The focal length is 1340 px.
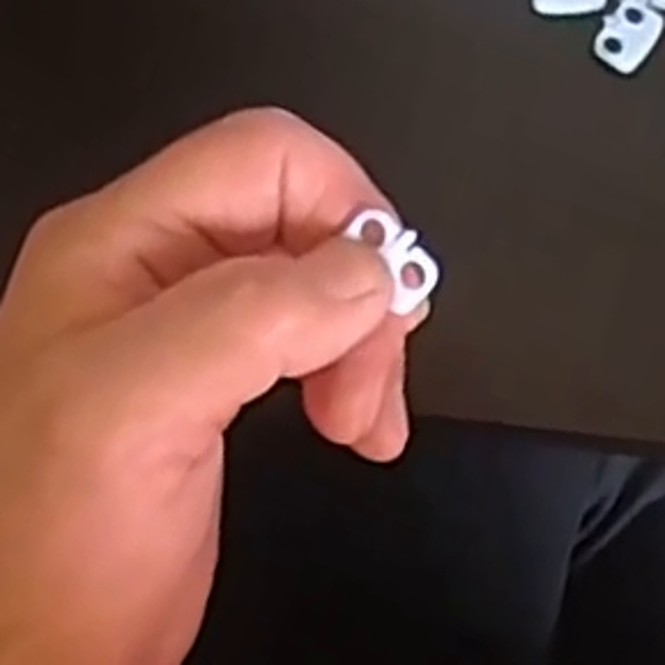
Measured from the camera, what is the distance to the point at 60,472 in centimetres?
20.6

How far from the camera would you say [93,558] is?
212 mm

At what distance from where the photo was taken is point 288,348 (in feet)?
0.720

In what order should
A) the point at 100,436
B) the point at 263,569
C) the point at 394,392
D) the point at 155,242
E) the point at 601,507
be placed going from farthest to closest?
the point at 601,507
the point at 263,569
the point at 394,392
the point at 155,242
the point at 100,436

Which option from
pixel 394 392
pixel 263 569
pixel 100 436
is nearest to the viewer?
pixel 100 436

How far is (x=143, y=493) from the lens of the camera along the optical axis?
0.691 feet

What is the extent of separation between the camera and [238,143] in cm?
23.3

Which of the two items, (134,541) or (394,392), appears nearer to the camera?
(134,541)

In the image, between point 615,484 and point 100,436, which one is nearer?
point 100,436

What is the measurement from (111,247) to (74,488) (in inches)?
1.71

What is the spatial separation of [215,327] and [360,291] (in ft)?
0.094

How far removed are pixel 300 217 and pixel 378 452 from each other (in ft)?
0.174

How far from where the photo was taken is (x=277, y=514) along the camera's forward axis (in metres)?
0.436

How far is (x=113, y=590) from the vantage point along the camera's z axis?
0.217 metres

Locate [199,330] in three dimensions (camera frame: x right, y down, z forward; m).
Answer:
(-0.021, 0.000, 0.212)

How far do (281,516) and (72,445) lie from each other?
23.5 cm

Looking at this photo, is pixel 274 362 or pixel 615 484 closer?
pixel 274 362

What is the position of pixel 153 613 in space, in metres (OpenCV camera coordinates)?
(-0.030, 0.048, 0.230)

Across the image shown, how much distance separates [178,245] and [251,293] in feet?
0.075

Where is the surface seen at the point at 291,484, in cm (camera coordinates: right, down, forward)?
(-1.3, 4.9, 43.4)

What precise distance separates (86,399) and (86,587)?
0.031 m

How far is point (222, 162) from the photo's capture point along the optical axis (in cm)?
23.2

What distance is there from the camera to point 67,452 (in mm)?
206
